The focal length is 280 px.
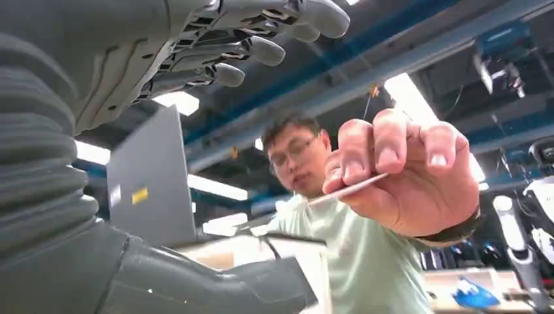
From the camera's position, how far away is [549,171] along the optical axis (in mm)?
1717

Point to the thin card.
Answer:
(346, 191)
